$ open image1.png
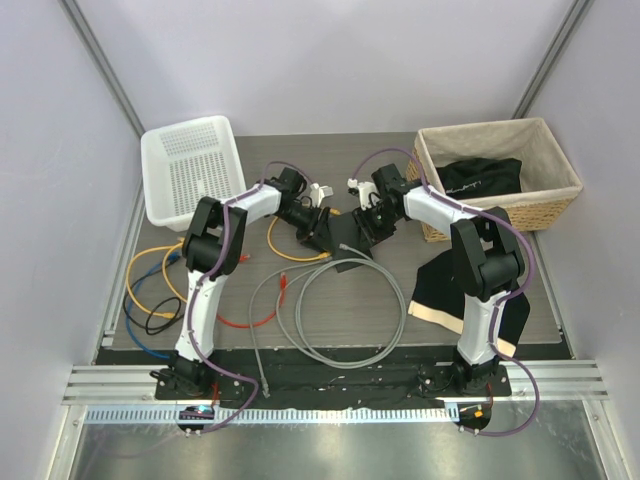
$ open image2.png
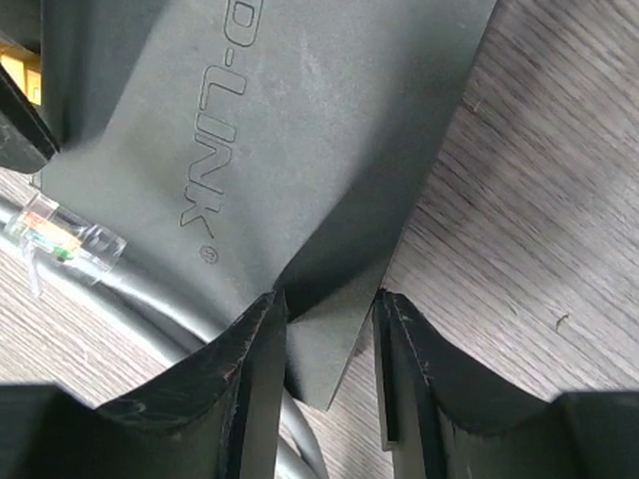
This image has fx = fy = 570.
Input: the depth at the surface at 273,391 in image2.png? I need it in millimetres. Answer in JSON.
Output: {"estimate_mm": 117}
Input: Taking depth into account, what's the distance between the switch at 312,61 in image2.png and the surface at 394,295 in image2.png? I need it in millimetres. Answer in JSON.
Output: {"estimate_mm": 57}
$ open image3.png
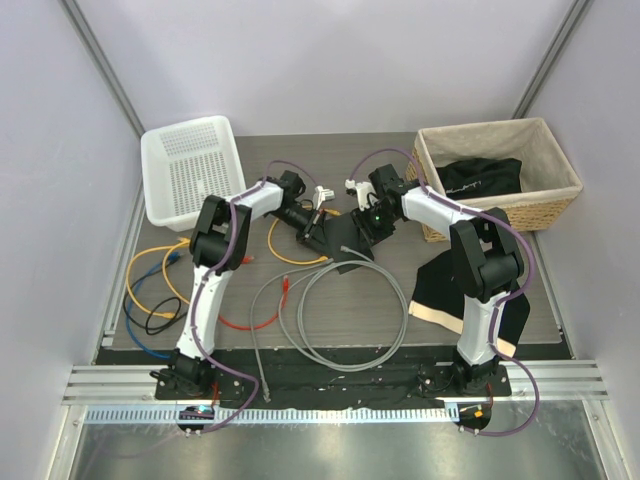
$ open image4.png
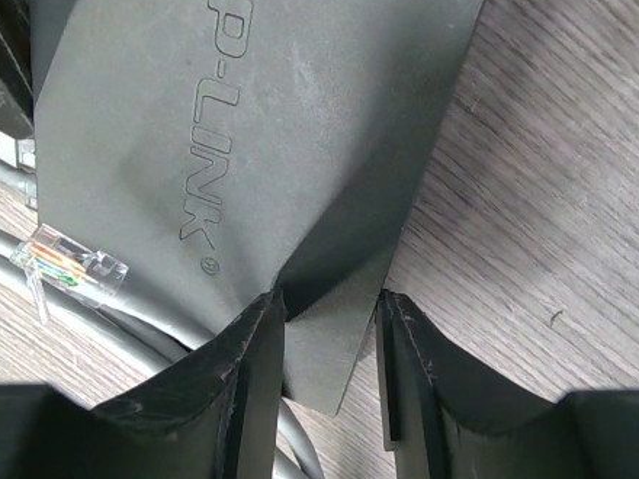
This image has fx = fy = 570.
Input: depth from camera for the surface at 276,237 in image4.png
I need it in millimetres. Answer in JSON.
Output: {"estimate_mm": 144}
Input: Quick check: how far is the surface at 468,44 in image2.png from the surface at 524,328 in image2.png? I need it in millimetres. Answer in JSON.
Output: {"estimate_mm": 86}
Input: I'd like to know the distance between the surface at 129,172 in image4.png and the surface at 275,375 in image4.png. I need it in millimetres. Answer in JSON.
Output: {"estimate_mm": 67}
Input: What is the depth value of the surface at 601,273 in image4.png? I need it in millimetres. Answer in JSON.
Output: {"estimate_mm": 145}
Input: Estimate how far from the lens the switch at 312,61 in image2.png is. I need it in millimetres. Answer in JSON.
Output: {"estimate_mm": 121}
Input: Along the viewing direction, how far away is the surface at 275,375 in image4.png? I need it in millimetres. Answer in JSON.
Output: {"estimate_mm": 122}
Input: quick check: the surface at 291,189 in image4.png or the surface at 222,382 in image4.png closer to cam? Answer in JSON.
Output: {"estimate": "surface at 222,382 in image4.png"}
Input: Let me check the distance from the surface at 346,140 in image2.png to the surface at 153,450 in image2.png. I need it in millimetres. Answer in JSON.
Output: {"estimate_mm": 89}
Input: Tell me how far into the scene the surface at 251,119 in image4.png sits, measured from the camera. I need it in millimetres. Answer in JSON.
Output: {"estimate_mm": 131}
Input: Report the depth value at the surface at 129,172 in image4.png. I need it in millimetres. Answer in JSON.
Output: {"estimate_mm": 149}
